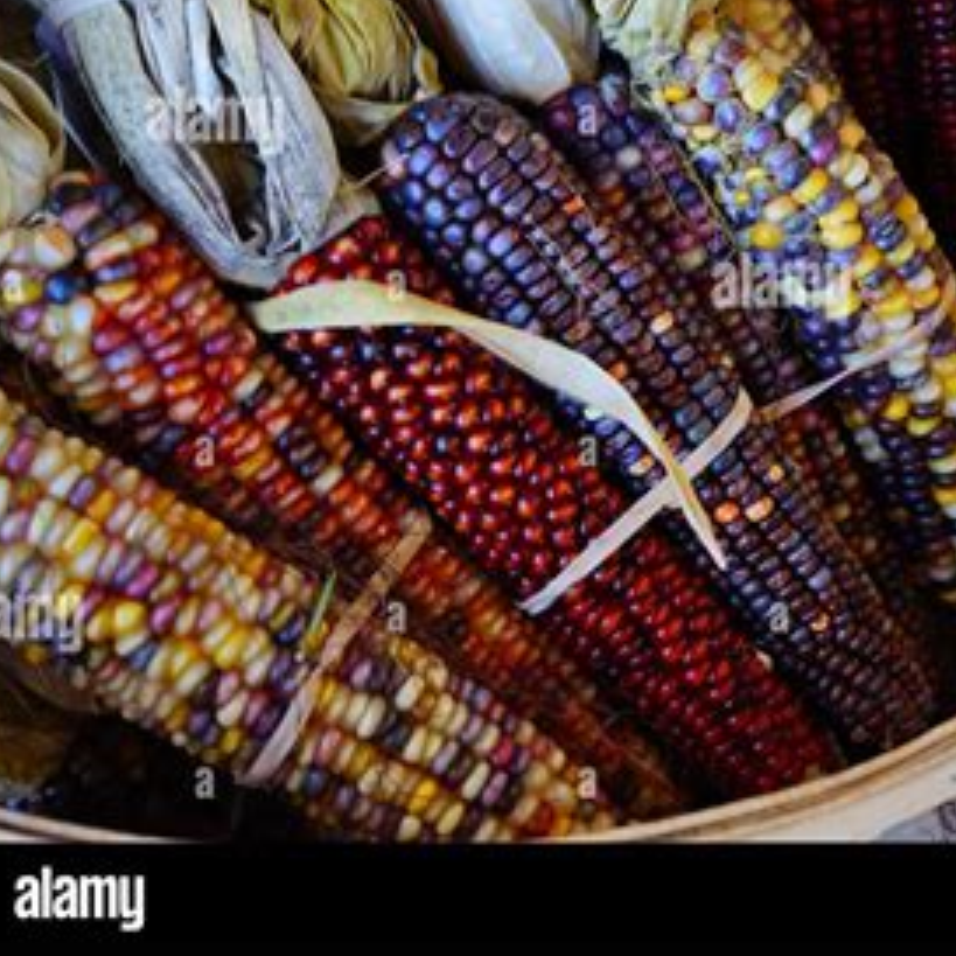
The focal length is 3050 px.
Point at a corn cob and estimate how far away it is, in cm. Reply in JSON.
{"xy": [264, 442], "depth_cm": 62.3}
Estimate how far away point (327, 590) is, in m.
0.627
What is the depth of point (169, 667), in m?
0.608
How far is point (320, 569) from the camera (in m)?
0.635
